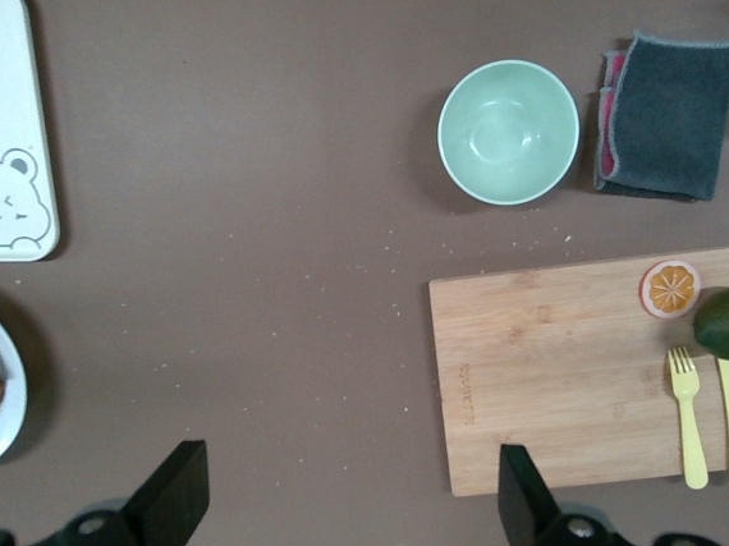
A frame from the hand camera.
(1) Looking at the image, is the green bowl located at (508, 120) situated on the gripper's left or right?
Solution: right
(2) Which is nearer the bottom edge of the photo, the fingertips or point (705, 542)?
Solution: point (705, 542)
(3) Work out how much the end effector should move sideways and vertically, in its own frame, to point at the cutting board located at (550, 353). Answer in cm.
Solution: right by 17.5 cm, then down by 5.7 cm
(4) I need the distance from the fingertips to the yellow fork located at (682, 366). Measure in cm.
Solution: 44.2 cm
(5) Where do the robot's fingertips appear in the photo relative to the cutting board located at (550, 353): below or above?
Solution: below
